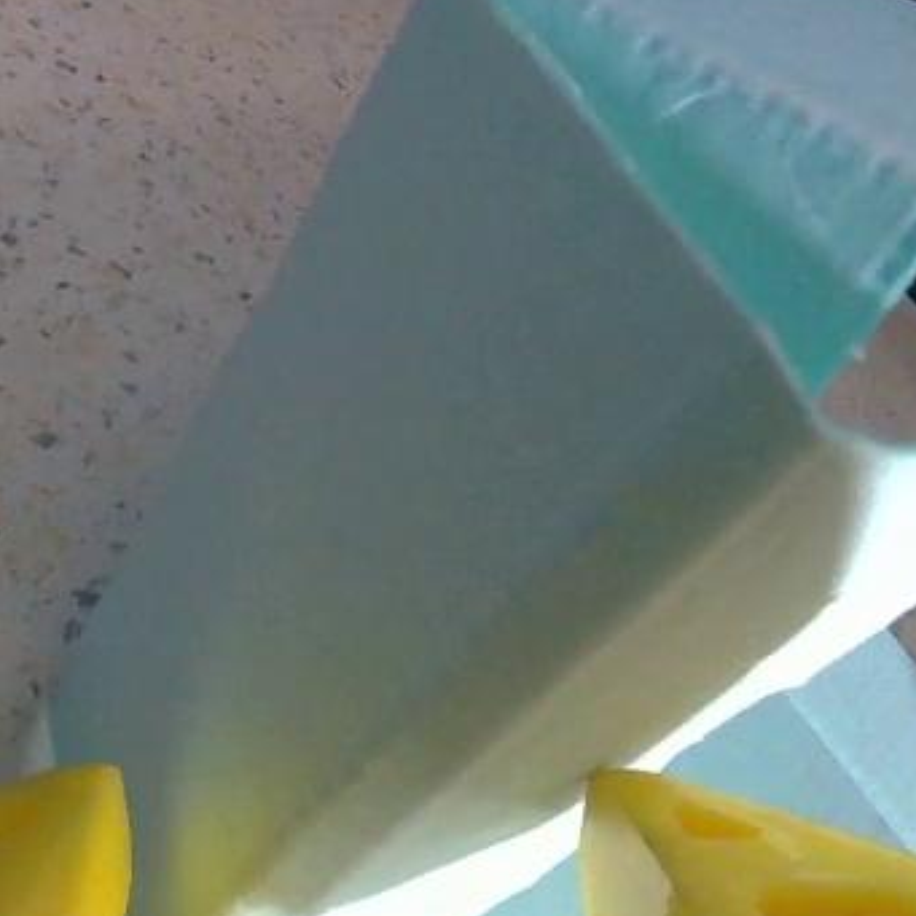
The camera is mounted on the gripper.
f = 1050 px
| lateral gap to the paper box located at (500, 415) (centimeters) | right by 1.0 |
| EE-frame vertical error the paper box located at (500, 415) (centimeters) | up by 4.2 |
